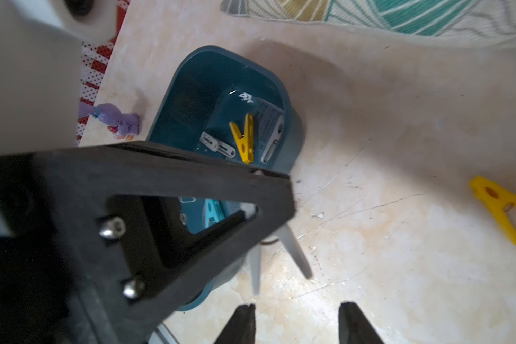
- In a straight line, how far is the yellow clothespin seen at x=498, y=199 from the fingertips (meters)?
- Around 0.183 meters
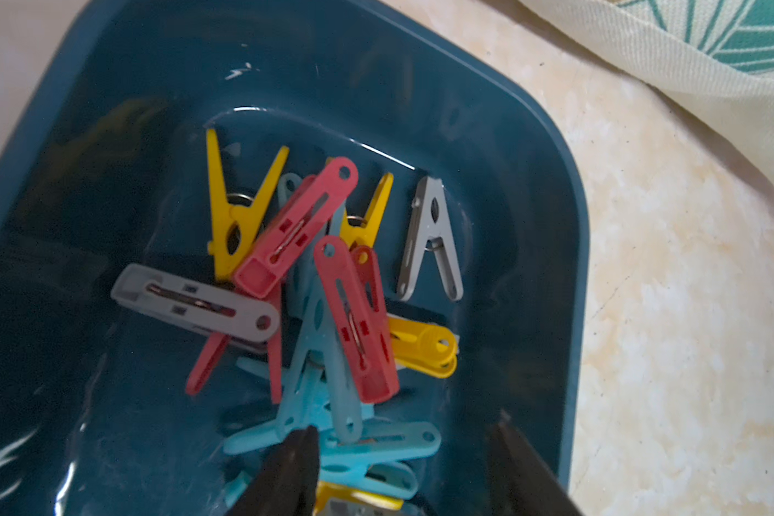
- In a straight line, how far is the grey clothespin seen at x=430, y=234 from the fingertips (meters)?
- Around 0.093 meters
